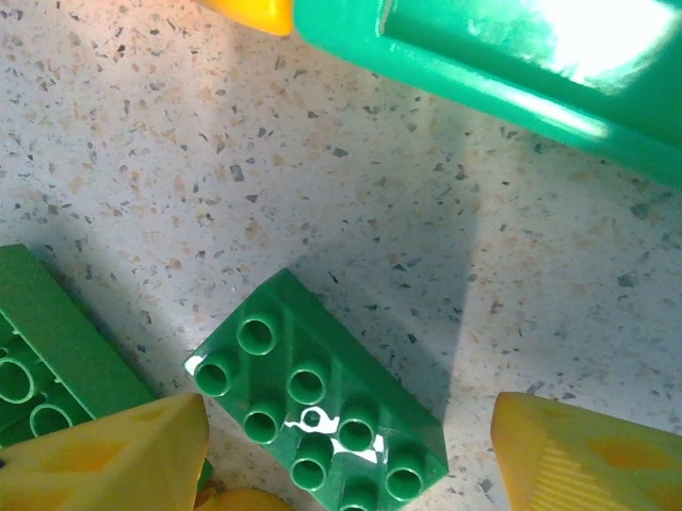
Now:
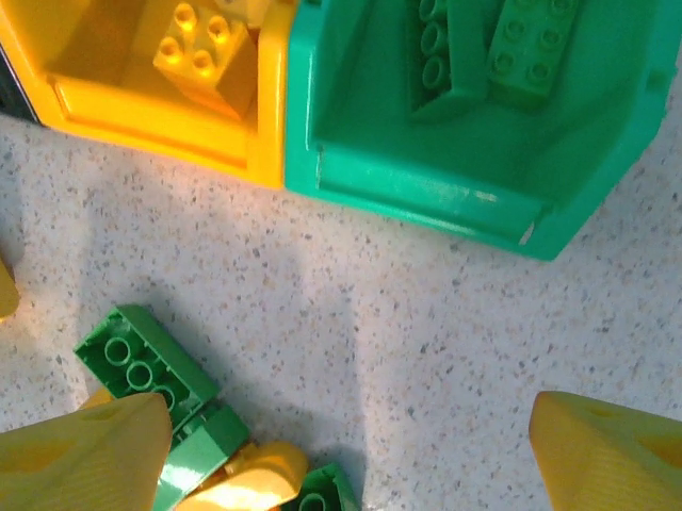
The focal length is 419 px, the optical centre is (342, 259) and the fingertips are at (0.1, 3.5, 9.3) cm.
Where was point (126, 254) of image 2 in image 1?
[2, 149]
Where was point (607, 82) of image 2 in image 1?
out of view
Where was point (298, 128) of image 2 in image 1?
out of view
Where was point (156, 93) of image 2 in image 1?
out of view
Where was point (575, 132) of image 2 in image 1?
out of view
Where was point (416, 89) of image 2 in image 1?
out of view
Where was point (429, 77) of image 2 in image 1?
out of view
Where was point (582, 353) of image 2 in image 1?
out of view
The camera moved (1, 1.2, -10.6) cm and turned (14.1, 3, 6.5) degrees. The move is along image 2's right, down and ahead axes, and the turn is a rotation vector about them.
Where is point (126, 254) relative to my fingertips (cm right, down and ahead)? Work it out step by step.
Same point in image 1: (2, 149)
Lens distortion: small
With the camera's turn undone = (2, 149) rotated by (-14.1, -3, -6.5) degrees = (-32, 293)
Shift in x = -32 − 126 = -158 px
Pixels from centre = -32 − 342 = -374 px
Depth = (focal length × move right − pixels from centre × move ahead) ÷ shift = (419 × 1 − (-374) × (-10.6)) ÷ (-158) = (419 − 3964.4) ÷ (-158) = -3545.4 ÷ (-158) = 22.4 cm
Right of the camera ≈ -11.7 cm
Down from the camera ≈ -0.3 cm
Offset = (right, down, depth) − fingertips = (-11.7, -0.3, 22.4) − (0.1, 3.5, 9.3) = (-11.8, -3.8, 13.1) cm
Between the fingers? no
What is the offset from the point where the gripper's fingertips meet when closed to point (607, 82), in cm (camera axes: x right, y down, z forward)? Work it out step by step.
Same point in image 1: out of view, so can't triangulate
Estimated depth ≈ 14.8 cm
Right of the camera ≈ 9.5 cm
Down from the camera ≈ -6.4 cm
Offset = (right, down, depth) − fingertips = (9.5, -6.4, 14.8) − (0.1, 3.5, 9.3) = (9.4, -9.9, 5.5) cm
Between the fingers? no
